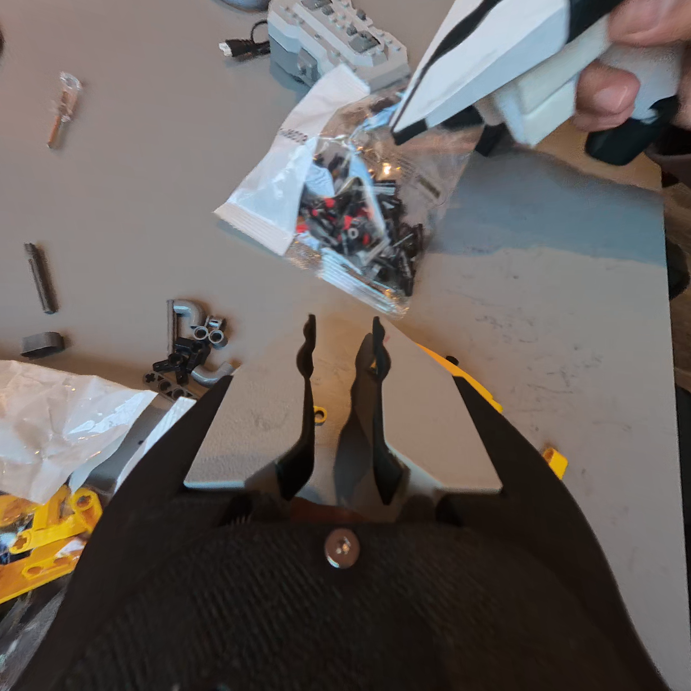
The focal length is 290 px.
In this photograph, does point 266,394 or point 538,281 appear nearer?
point 266,394

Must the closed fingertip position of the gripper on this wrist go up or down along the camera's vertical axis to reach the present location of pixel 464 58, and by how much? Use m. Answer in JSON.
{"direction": "up", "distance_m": 0.095}

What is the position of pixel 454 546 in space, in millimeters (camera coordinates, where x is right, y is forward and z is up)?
(19, 50, -35)

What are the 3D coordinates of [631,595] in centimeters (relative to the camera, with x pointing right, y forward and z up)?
(13.7, 13.9, -12.0)

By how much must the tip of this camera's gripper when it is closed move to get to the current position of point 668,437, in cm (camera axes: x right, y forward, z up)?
(18.6, 1.5, -6.8)

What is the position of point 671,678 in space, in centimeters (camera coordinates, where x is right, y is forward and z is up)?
(14.7, 13.0, -15.0)

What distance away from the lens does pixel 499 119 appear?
6.16 inches

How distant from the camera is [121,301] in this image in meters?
0.157

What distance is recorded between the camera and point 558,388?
0.169 metres

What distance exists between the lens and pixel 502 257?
7.65 inches

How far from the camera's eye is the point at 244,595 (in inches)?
1.75

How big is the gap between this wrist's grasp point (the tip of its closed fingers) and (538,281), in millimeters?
136

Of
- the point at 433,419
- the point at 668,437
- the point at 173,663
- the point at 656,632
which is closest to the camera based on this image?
the point at 173,663

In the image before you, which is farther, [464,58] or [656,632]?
[656,632]

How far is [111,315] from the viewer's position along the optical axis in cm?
15.4

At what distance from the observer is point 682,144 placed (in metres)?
0.175

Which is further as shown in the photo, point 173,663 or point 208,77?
point 208,77

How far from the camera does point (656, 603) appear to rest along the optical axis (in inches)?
5.49

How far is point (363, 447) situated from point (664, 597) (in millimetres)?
162

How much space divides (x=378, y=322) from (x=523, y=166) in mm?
203

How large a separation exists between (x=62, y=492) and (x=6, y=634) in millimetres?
46

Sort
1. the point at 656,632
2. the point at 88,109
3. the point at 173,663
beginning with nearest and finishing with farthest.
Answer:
the point at 173,663, the point at 656,632, the point at 88,109

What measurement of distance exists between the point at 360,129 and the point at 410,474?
0.158m

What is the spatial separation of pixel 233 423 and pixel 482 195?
22.5cm

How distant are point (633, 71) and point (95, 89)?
31.8 centimetres

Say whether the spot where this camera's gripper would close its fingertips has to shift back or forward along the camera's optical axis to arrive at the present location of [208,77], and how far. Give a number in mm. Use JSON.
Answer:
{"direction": "forward", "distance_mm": 63}

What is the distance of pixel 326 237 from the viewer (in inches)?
6.31
